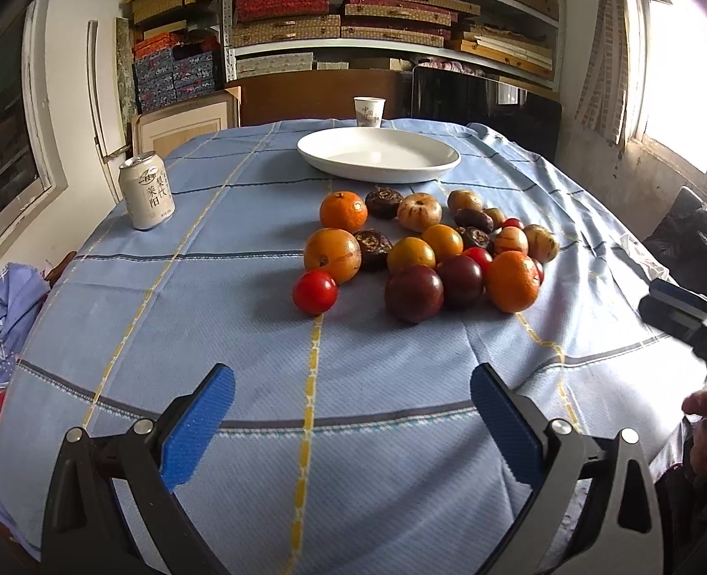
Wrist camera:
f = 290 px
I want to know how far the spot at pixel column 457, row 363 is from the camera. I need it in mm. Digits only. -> 164
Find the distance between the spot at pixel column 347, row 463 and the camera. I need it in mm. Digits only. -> 115
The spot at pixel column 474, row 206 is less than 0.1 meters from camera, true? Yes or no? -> No
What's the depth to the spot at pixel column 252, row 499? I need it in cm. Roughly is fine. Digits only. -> 10
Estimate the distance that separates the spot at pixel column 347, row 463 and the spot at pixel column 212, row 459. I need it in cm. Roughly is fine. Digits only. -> 7
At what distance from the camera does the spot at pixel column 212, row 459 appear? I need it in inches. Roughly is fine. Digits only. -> 4
